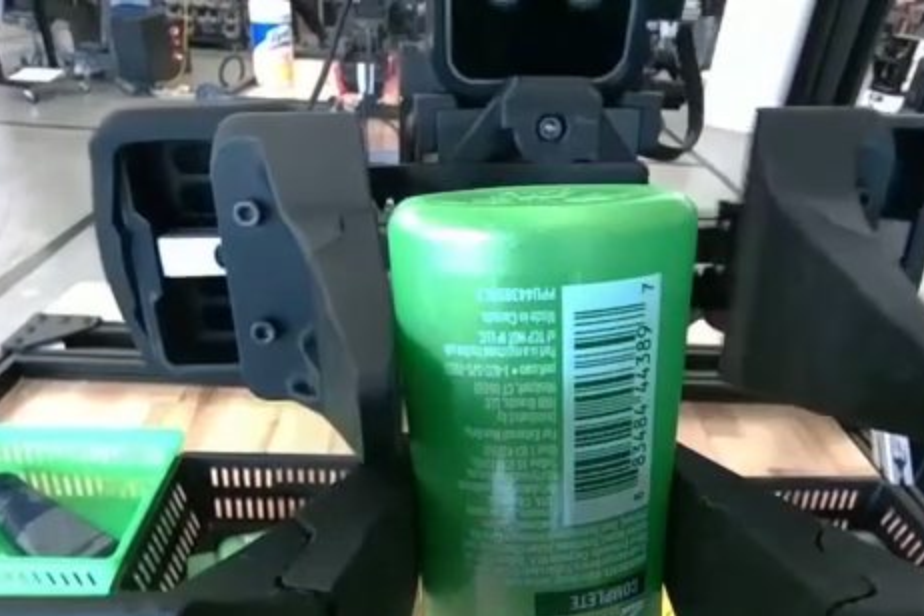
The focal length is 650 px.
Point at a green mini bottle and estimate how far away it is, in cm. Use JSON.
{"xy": [543, 271], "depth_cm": 7.2}
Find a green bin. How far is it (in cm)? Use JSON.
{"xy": [85, 469], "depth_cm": 42.7}
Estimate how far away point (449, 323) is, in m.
0.077
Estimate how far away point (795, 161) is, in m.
0.125
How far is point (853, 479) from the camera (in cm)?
43.5
